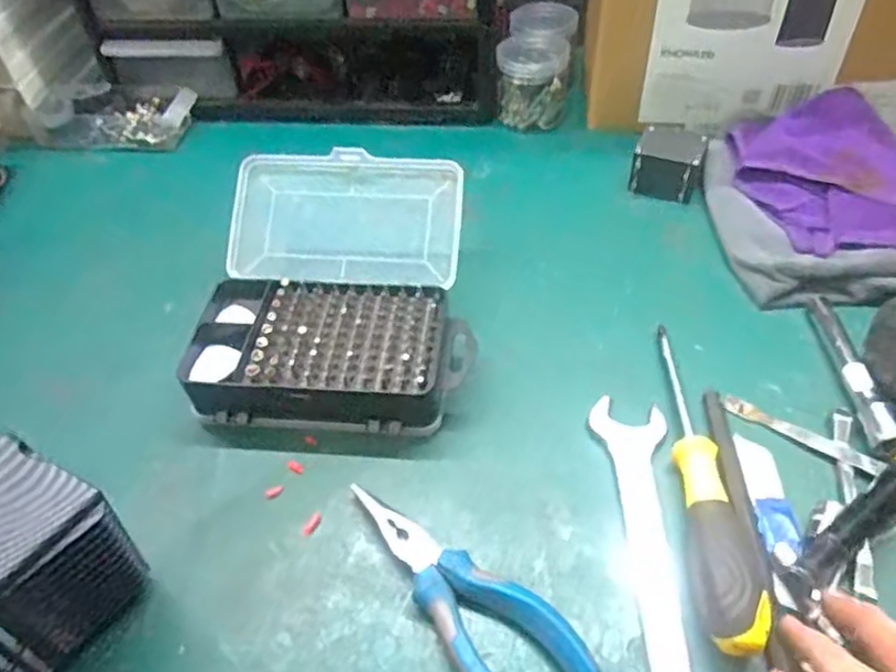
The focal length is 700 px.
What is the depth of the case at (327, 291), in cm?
47.1
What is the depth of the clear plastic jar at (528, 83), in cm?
63.8
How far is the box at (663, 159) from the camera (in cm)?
57.3
